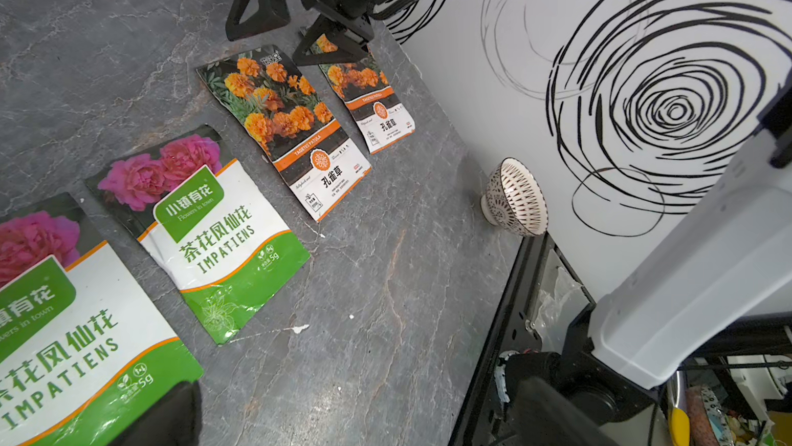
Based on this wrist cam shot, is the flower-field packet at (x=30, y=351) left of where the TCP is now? Yes.
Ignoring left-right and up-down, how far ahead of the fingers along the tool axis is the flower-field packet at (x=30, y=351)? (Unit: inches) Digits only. 2.8
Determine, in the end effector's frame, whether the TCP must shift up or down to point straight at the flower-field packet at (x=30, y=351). down
